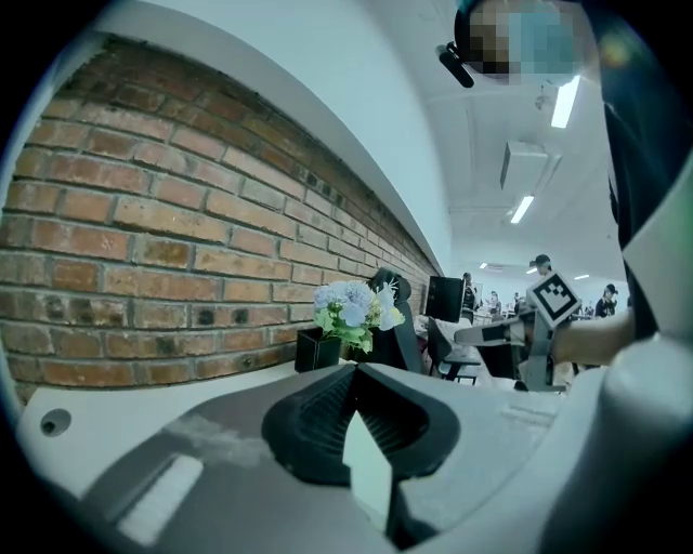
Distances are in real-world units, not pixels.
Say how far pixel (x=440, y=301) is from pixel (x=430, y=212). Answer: Somewhere around 3.0 feet.
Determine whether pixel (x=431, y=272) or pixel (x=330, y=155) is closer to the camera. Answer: It's pixel (x=330, y=155).
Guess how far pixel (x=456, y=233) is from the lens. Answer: It's roughly 12.3 feet from the lens.
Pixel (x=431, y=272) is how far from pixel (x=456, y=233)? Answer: I get 8.1 feet.
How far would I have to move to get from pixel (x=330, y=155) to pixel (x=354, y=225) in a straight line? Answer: It comes to 0.9 feet.
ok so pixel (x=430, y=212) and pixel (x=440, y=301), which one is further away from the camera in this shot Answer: Farther: pixel (x=440, y=301)
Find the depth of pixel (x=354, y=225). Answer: Pixel (x=354, y=225) sits about 2.1 feet away.
